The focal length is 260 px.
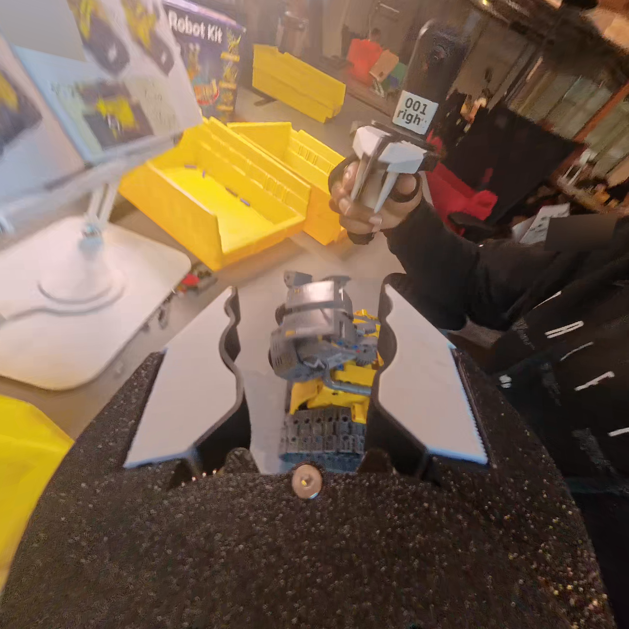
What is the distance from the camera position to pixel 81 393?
0.242 m

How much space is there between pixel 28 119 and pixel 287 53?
3.765 ft

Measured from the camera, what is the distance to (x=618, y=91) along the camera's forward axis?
4.281 m

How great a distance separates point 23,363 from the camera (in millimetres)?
237

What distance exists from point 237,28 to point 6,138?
23.00 inches

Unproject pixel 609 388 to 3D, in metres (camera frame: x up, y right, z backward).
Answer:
(-0.067, 0.270, -0.242)

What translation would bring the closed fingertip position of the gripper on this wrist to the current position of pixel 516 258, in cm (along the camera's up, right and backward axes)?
(7.2, 31.3, -25.7)

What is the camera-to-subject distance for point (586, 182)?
3084 millimetres

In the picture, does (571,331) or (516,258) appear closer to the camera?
(571,331)

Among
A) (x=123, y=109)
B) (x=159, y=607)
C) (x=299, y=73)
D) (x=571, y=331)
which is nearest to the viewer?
(x=159, y=607)

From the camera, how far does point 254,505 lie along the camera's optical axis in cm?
4.9

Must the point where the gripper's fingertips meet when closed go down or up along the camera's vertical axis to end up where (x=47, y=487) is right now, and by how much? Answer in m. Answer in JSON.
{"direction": "down", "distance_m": 0.051}

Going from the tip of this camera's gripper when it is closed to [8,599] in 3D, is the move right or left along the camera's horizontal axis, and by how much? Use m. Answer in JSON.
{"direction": "left", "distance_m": 0.067}

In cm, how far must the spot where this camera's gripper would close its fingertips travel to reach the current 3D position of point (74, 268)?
32.0

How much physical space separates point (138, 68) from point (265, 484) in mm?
323

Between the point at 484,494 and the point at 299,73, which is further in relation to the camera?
the point at 299,73

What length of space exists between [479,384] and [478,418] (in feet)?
0.043

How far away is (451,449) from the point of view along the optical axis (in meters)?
0.062

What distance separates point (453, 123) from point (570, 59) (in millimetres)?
3147

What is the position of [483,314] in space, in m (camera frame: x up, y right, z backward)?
(0.001, 0.300, -0.469)

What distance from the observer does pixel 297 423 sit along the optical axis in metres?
0.259

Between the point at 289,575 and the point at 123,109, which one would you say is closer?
the point at 289,575

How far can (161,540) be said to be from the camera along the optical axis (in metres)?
0.044

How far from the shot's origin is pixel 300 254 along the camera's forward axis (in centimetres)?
49.9

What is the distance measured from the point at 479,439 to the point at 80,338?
13.55 inches

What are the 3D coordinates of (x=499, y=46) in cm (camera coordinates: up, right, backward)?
(430.8, 297.1, -424.0)

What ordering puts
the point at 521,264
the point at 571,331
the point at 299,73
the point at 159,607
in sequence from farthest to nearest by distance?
the point at 299,73 → the point at 521,264 → the point at 571,331 → the point at 159,607
